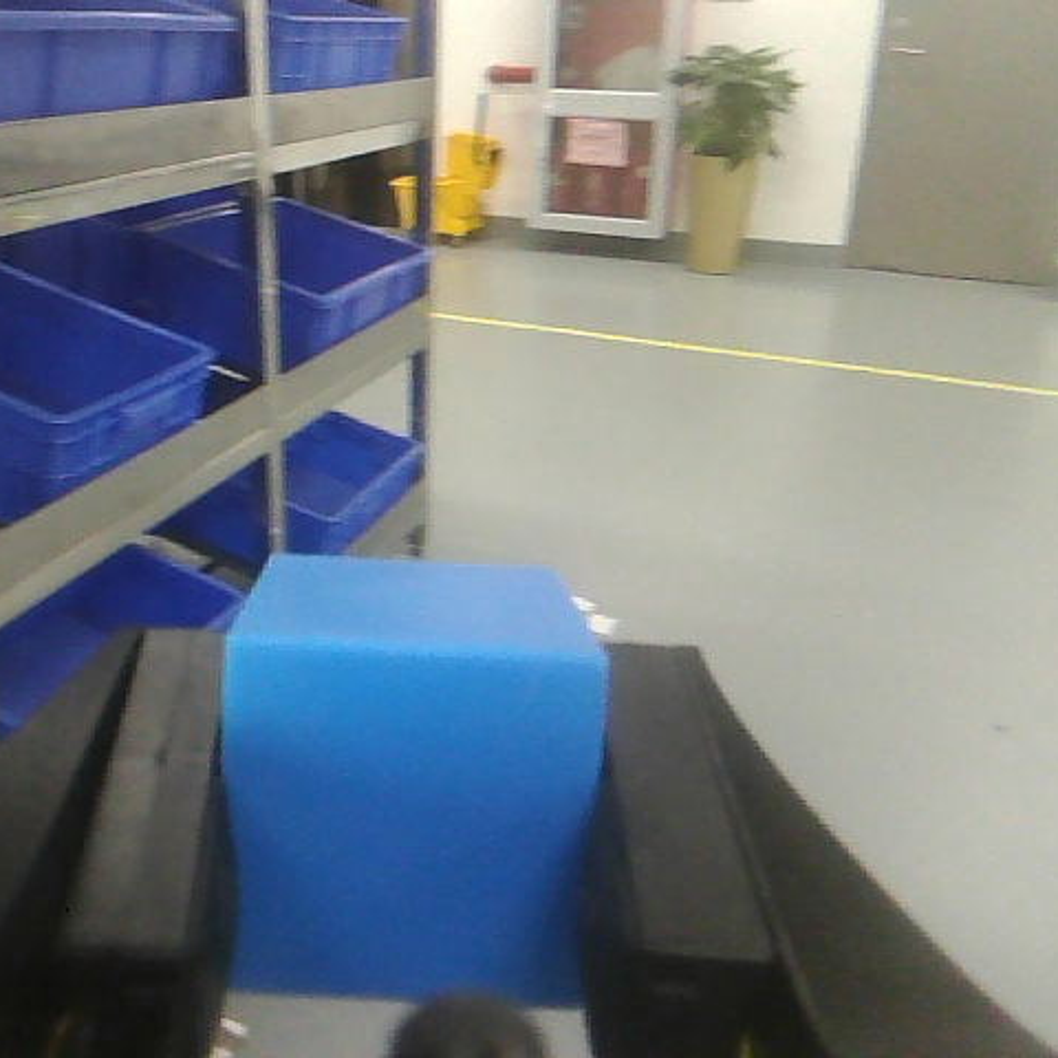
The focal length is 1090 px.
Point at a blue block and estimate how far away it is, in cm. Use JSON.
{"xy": [417, 704], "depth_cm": 9.5}
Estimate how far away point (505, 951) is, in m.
0.101
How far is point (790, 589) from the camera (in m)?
2.514
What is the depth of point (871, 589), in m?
2.520
